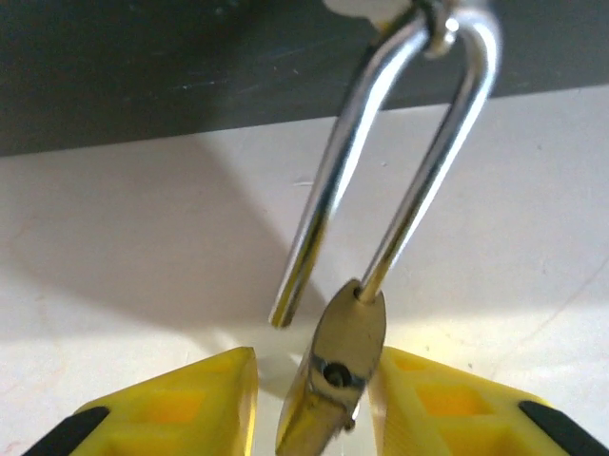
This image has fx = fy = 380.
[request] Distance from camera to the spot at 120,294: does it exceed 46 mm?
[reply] yes
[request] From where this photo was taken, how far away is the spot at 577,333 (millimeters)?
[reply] 93 mm
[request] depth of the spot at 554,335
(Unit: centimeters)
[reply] 9.4 cm
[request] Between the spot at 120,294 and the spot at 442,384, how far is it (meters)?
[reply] 0.088 m
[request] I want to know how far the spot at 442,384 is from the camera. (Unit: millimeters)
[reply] 71 mm
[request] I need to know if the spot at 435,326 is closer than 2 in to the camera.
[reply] no
